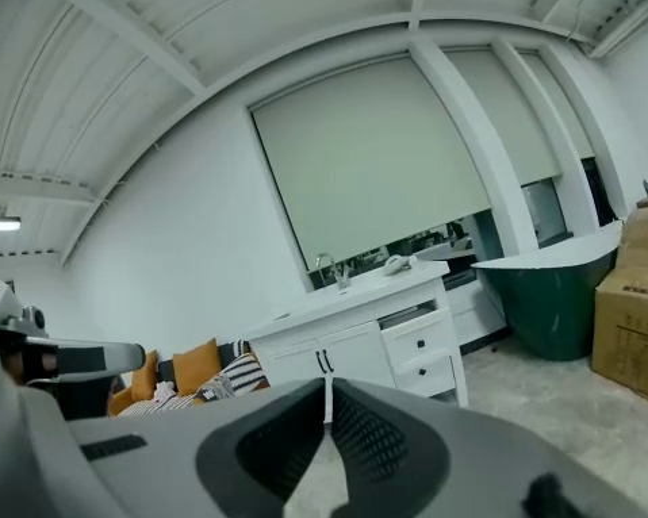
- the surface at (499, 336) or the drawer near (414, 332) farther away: The surface at (499, 336).
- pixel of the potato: Not visible.
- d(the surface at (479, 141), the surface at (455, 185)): 40.2 cm.
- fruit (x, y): Not visible.
